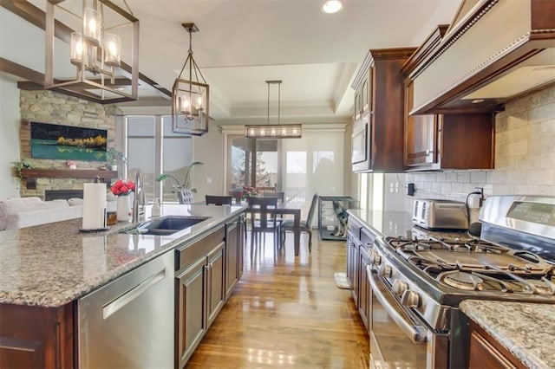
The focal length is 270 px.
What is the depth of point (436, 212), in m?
1.88
